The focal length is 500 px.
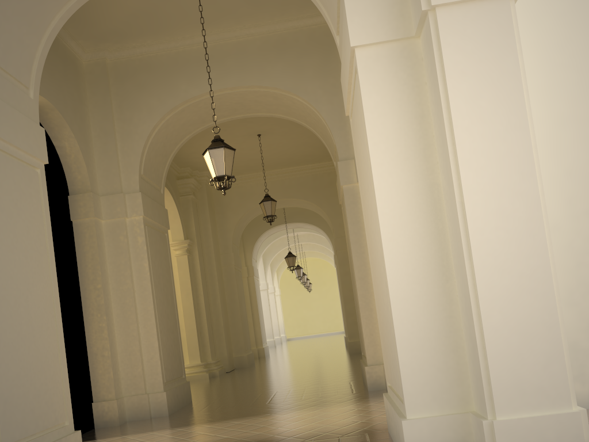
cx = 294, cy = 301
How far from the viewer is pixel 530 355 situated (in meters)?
3.71

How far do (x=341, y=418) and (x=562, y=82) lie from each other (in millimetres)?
4703

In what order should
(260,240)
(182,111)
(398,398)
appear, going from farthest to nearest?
(260,240), (182,111), (398,398)

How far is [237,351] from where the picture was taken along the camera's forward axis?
17.4m

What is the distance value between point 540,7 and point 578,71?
827 mm

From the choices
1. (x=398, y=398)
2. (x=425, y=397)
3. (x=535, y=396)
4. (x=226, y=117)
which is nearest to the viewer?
(x=535, y=396)

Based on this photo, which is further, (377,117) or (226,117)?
(226,117)

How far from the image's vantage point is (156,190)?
393 inches

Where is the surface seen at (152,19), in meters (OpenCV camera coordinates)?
(-2.35, -4.65, 8.33)

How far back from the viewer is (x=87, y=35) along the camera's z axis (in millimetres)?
8511

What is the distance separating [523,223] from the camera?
3.75 m

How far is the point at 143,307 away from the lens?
29.4 ft

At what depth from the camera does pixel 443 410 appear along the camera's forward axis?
13.6 ft

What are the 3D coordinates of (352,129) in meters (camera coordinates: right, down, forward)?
(0.63, -1.86, 5.45)

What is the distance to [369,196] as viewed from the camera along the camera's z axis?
185 inches

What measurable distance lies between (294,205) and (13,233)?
13923 millimetres

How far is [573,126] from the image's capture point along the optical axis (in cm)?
549

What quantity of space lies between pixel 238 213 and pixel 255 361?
19.4ft

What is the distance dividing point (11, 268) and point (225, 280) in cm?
1247

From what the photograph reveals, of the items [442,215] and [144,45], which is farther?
[144,45]

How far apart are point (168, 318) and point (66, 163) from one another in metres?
3.23

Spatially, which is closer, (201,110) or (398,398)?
(398,398)

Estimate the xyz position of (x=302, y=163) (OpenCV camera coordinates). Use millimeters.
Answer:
(281, -4644, 17000)
